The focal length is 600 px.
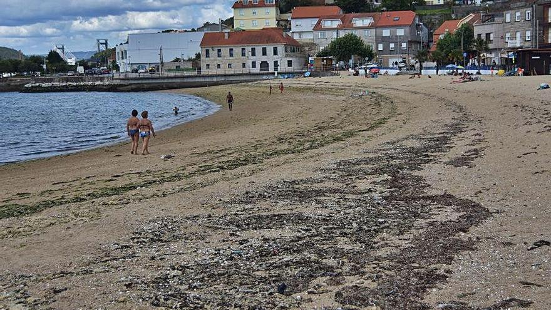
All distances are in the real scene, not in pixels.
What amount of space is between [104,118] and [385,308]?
40408 millimetres

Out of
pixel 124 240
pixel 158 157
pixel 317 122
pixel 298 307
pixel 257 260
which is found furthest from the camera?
pixel 317 122

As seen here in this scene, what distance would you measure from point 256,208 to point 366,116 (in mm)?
18387

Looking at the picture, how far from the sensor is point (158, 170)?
17.1 m

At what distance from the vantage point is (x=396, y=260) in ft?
25.4

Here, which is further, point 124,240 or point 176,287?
point 124,240

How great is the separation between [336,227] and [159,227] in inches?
118

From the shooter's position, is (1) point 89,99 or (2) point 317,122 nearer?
(2) point 317,122

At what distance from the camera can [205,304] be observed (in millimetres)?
6719

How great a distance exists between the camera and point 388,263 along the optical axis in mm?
7668

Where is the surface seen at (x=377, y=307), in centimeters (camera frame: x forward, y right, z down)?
(643, 109, 163)

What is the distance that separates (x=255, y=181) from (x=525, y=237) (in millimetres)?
6844

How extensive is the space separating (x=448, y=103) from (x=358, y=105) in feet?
21.1

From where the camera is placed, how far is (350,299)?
262 inches

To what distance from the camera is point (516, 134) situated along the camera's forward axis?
56.0 feet

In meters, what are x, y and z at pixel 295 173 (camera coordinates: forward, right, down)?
(14.48, 0.49, 0.44)

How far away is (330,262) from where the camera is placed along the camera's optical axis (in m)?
7.85

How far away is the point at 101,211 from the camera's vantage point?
39.0 feet

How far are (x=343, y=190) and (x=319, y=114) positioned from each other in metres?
20.3

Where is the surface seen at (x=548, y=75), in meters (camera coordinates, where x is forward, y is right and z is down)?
(43.59, 19.84, -5.77)

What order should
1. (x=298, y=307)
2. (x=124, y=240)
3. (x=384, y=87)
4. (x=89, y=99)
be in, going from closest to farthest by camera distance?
1. (x=298, y=307)
2. (x=124, y=240)
3. (x=384, y=87)
4. (x=89, y=99)

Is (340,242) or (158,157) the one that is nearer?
(340,242)

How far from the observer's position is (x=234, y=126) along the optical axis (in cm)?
3045
